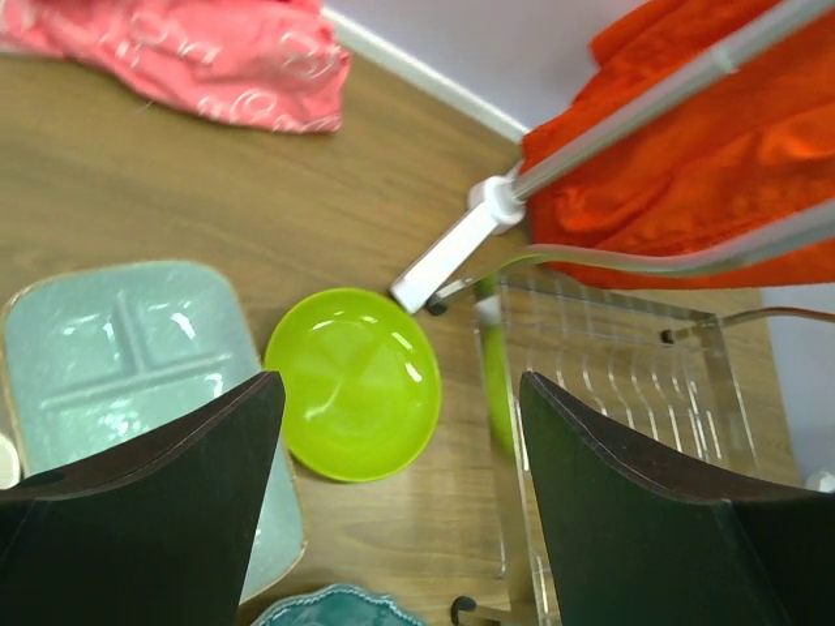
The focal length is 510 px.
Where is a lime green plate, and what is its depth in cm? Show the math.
Pixel: (355, 361)
Edges: (331, 291), (381, 477)
Size in pixels = √((381 - 331)² + (477 - 291)²) = 193 px
Physical size ≈ 14.9 cm
Distance from the camera = focal length · physical size / size in pixels = 510 · 14.9 / 193 = 39.4 cm
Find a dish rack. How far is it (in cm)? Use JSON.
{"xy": [647, 361], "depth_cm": 64.2}
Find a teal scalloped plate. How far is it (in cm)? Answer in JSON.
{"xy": [337, 605], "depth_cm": 33.5}
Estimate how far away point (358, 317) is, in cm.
42.0
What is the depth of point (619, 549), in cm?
7.7
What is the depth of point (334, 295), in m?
0.407
